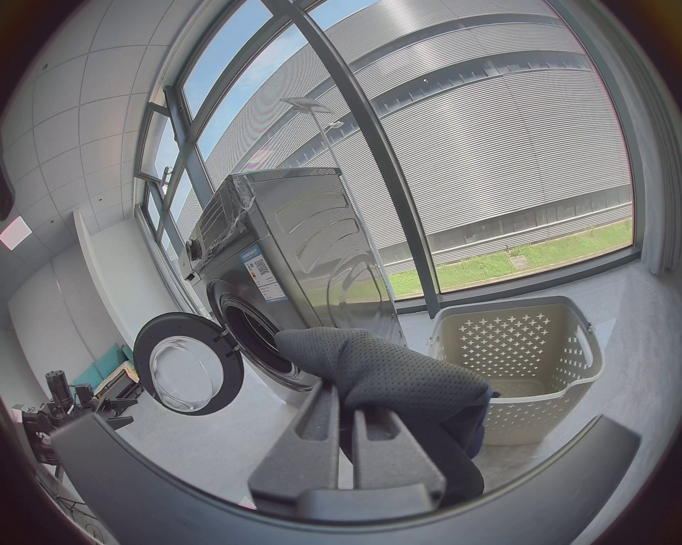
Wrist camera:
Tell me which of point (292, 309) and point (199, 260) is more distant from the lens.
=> Point (199, 260)
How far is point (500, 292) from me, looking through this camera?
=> 77.4 cm
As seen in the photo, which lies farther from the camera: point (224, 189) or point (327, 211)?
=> Point (327, 211)
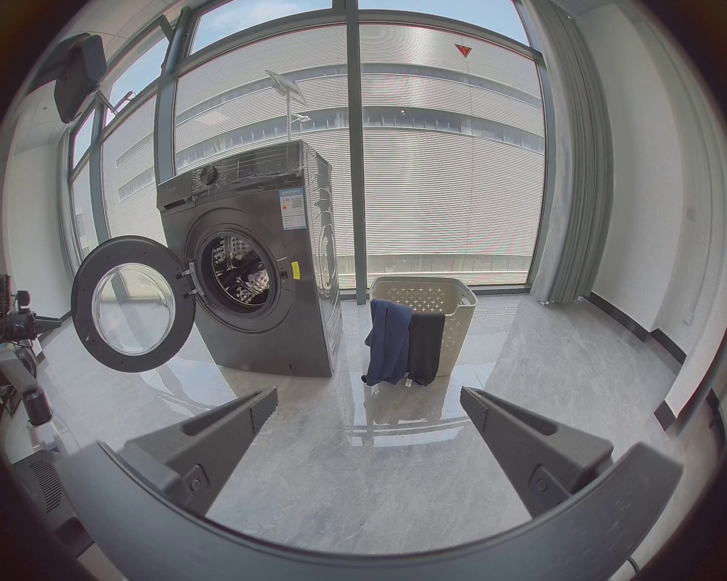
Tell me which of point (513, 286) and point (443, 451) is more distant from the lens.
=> Point (513, 286)
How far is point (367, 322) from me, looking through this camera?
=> 115.4 cm
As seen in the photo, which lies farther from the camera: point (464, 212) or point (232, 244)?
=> Point (464, 212)
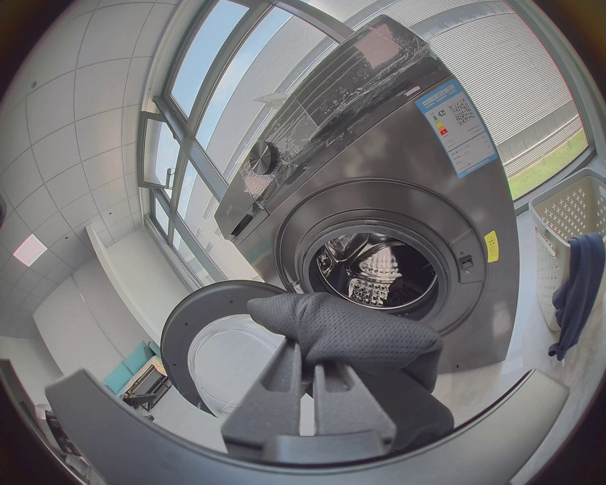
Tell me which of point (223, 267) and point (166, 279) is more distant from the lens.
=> Point (166, 279)
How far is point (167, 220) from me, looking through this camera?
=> 263.9 cm
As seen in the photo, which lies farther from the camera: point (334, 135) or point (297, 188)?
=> Point (297, 188)
